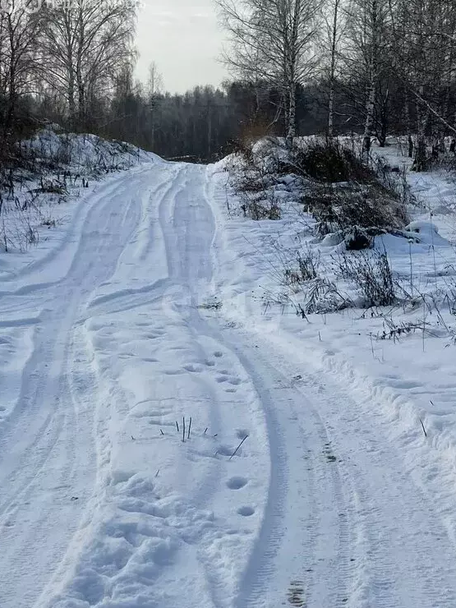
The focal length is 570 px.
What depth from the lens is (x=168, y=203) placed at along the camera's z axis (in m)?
13.1

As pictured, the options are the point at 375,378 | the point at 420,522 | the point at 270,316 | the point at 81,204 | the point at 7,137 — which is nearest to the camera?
the point at 420,522

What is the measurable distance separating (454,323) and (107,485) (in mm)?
3521

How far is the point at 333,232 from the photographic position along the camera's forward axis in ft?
31.4

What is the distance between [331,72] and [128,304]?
19.0m

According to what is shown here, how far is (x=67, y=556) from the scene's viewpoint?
2421 millimetres

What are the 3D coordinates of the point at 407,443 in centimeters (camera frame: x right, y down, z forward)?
(108, 84, 341)

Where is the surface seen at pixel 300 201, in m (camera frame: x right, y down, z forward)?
(1.65, -2.33, 12.85)

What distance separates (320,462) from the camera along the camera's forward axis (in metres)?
3.28

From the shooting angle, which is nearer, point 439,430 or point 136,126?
point 439,430

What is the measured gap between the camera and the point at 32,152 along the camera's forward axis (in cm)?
1700

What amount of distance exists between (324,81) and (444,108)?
976 cm

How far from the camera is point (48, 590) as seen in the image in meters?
2.23

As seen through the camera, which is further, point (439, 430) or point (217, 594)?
point (439, 430)

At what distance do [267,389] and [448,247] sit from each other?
5601 millimetres

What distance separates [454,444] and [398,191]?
38.0ft

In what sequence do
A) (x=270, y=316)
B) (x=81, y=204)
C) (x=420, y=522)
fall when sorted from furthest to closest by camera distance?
(x=81, y=204) → (x=270, y=316) → (x=420, y=522)

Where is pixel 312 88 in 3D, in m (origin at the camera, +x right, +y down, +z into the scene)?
(4.57, -11.64, 30.47)

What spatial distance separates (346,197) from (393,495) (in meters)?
9.06

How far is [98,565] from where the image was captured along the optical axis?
7.71 feet

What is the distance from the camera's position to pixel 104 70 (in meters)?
27.3

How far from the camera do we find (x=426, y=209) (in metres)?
12.5

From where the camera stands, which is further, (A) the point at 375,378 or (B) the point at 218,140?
(B) the point at 218,140
